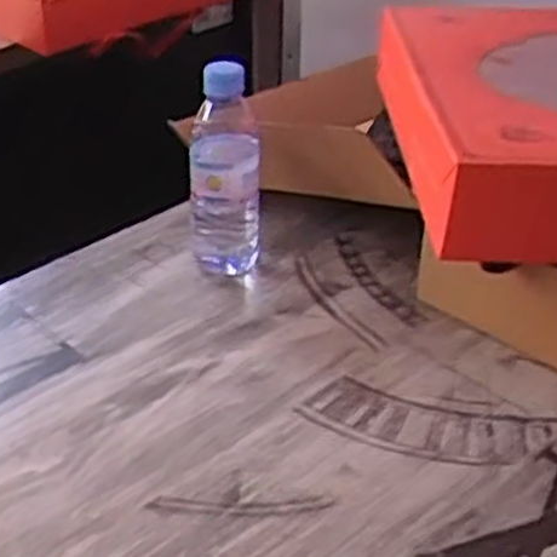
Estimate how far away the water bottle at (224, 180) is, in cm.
78.0
